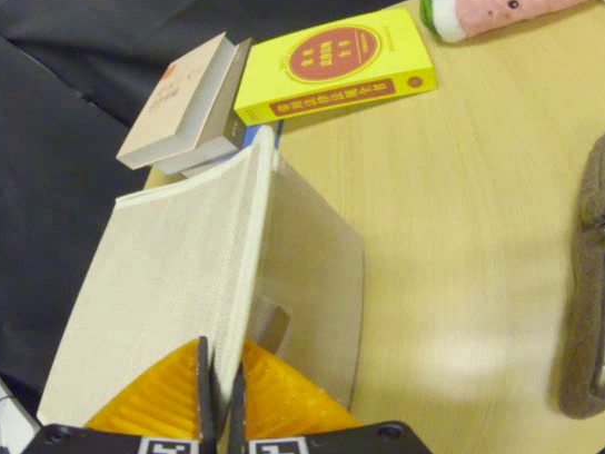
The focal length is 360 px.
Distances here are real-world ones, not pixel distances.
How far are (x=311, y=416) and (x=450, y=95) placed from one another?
40.6 centimetres

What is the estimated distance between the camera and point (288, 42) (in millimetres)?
489

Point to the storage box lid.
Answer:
(177, 279)

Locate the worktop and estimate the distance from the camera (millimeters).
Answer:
[466, 146], 334 millimeters

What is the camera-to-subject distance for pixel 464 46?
0.394 m

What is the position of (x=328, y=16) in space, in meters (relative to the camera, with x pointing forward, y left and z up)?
(0.638, -0.079, 0.504)

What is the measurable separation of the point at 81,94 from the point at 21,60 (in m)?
0.233

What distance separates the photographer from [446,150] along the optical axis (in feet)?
1.136

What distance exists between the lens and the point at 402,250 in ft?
1.063

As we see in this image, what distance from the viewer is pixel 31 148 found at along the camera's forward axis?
0.758m

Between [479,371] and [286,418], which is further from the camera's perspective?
[479,371]

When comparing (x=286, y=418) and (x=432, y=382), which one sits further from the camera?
(x=432, y=382)

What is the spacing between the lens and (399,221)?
1.114 ft

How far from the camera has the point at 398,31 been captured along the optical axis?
0.408 meters

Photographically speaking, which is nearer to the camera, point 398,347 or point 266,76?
point 398,347

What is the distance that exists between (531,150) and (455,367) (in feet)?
0.761

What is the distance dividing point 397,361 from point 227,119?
1.305 feet

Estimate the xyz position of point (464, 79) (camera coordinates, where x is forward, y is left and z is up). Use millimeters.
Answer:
(373, -209, 194)

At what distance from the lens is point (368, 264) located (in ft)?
1.099
